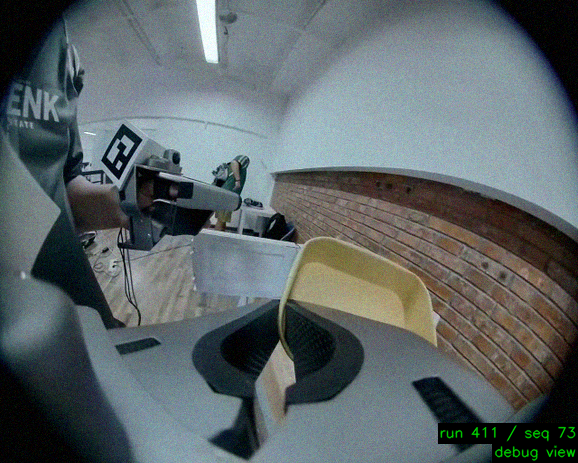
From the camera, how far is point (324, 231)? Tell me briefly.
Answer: Looks like 1.11 meters.
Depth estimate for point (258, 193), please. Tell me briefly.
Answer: Its depth is about 2.66 meters.
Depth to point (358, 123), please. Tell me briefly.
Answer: 0.66 meters from the camera.
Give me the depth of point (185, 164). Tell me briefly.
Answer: I'd say 2.06 meters.
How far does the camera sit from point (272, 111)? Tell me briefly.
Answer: Point (272, 111) sits about 2.12 meters away.
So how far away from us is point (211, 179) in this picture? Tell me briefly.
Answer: Approximately 2.33 meters.
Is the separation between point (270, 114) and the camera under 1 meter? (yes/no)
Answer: no
